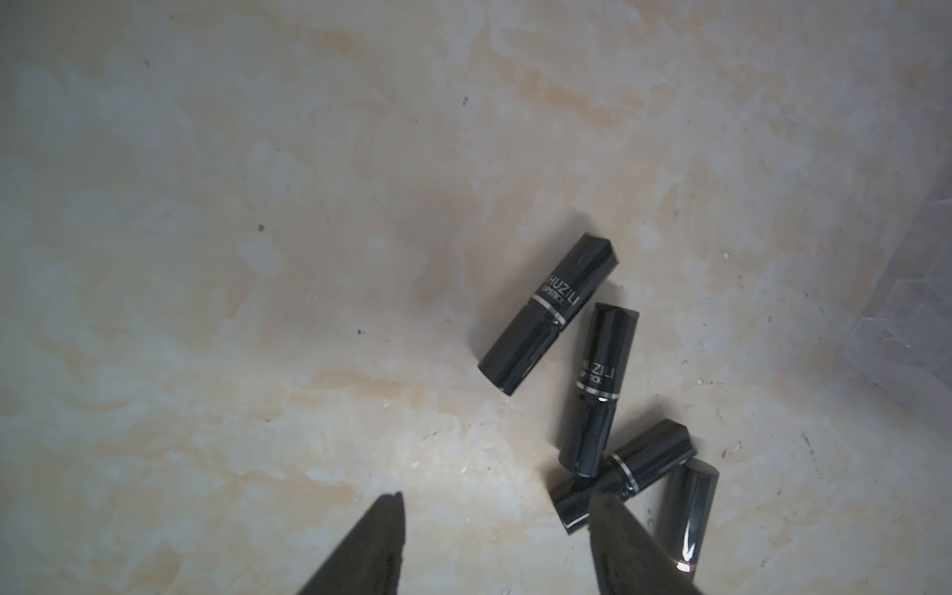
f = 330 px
Question: If this photo were turned upside down, which would then appear lower in it: the black tube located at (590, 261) or the black lipstick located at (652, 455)?
(A) the black tube (B) the black lipstick
Answer: (A)

Question: Of right or left, which half of the picture lacks the black lipstick?
(A) left (B) right
Answer: (A)

Question: After a vertical cut through the gripper's center, which piece, left or right, should I keep to hold on to the black tube?
(A) left (B) right
Answer: (B)

Question: With pixel x increasing to the right, is the black lipstick's x-coordinate minus the image centre's x positive or negative?
(A) negative (B) positive
Answer: (B)

